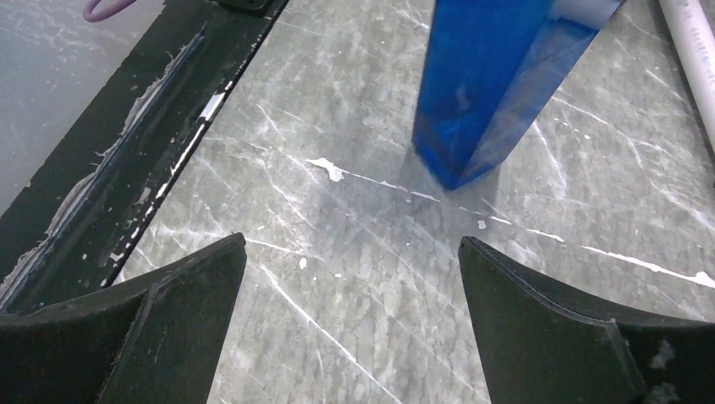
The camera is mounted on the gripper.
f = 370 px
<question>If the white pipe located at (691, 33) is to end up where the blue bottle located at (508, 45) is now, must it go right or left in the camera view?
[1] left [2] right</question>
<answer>1</answer>
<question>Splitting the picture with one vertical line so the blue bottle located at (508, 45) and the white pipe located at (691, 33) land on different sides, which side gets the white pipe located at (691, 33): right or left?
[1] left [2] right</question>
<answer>2</answer>
